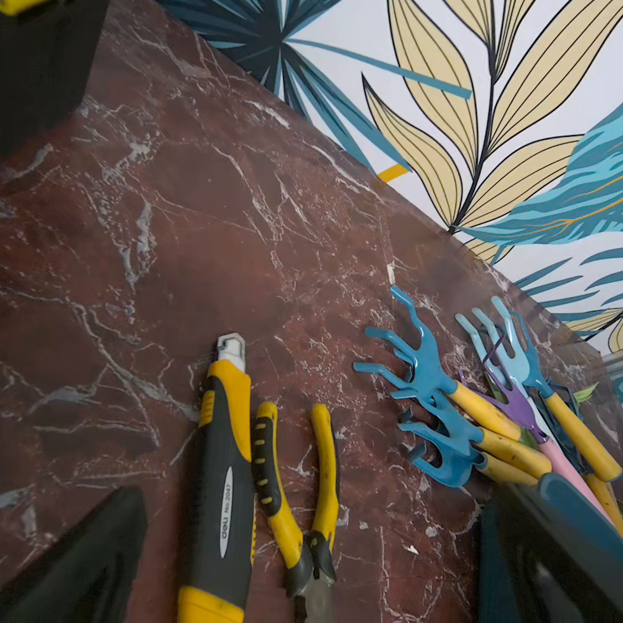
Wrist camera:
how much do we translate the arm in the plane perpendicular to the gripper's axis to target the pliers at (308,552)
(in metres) Jog 0.007 m to the left and 0.133 m down.
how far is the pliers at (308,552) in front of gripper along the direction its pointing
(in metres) It's 0.064 m.
